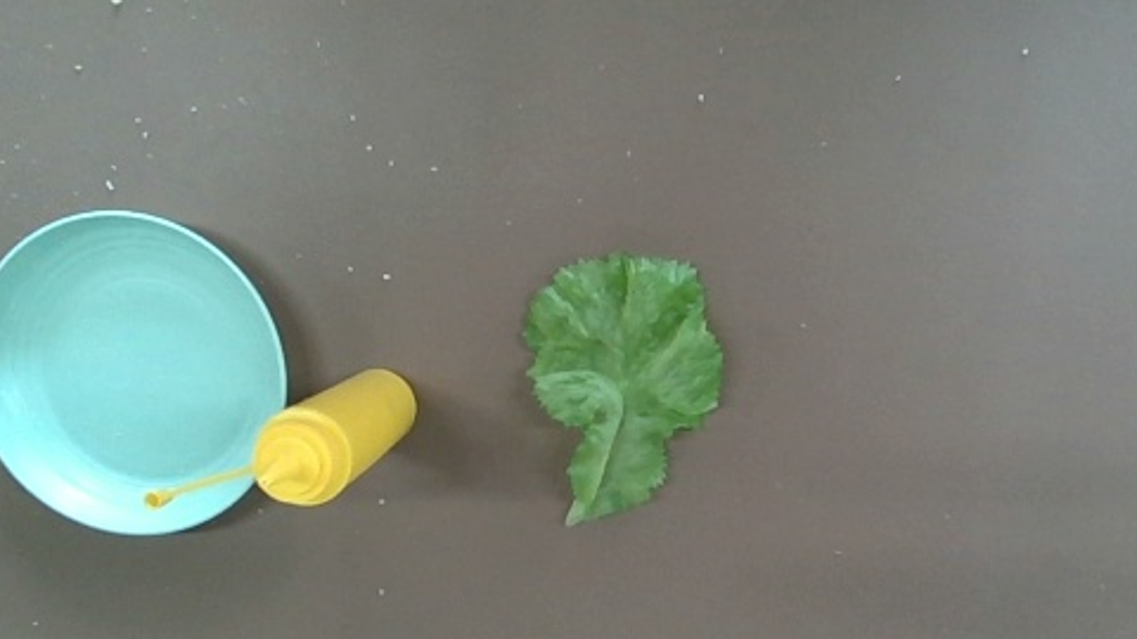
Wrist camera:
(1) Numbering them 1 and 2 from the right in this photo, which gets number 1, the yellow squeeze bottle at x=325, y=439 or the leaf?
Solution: the leaf
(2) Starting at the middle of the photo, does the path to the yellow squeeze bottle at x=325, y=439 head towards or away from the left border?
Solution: towards
